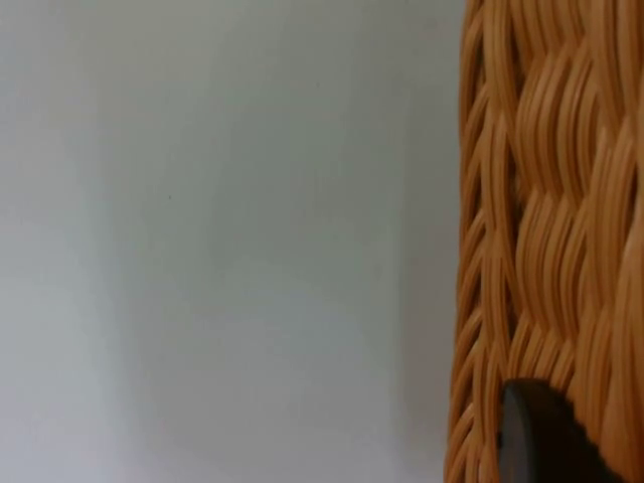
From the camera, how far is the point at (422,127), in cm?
27.3 centimeters
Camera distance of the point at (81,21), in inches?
8.1 inches
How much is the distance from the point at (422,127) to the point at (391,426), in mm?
139 millimeters
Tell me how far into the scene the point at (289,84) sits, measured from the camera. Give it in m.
0.247 meters
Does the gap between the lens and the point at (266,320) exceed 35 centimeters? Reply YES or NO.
NO
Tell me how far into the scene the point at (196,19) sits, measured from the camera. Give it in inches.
8.8 inches
